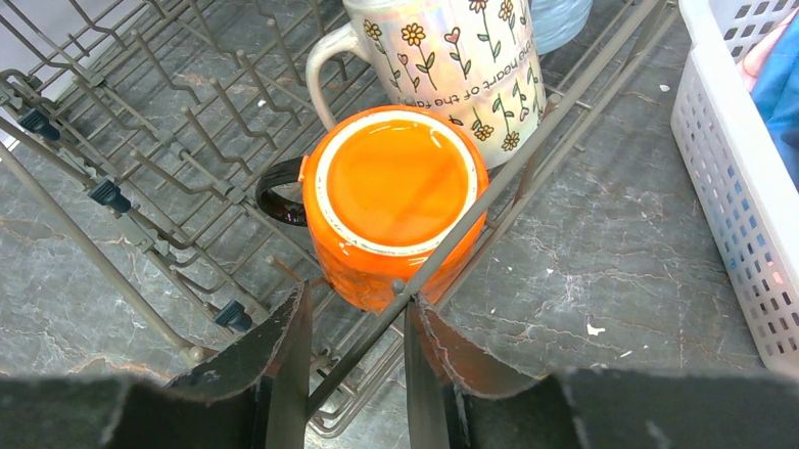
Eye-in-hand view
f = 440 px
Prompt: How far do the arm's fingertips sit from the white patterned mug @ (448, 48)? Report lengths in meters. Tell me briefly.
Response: 0.137 m away.

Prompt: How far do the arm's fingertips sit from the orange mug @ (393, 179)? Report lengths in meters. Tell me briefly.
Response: 0.068 m away.

